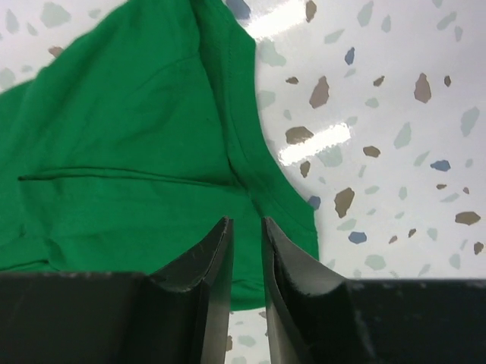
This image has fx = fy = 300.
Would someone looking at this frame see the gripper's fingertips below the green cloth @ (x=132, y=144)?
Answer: yes
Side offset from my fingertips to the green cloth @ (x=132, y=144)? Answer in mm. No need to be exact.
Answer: 87 left
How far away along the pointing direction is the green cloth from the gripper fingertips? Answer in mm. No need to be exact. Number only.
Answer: 87
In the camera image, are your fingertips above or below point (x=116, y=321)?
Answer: above
